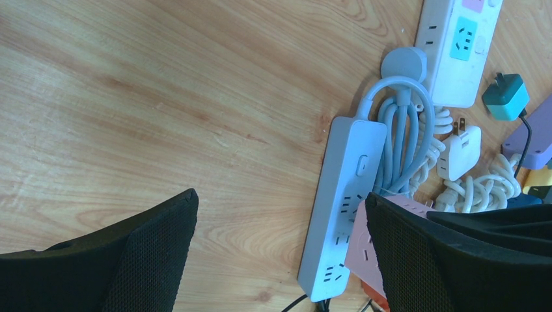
Any idea how wide the plug @ (504, 95) is? Roughly is fine.
Something like 0.05 metres.
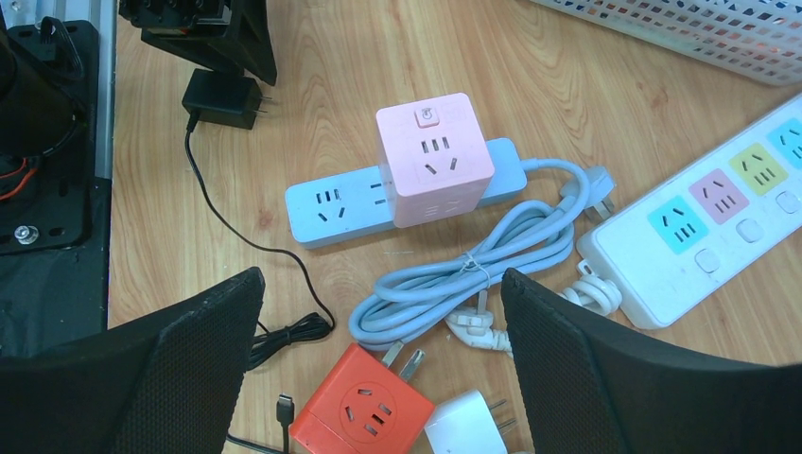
Any idea how wide the black plug @ (221, 95) is? Roughly is fine.
Something like 0.04 metres.
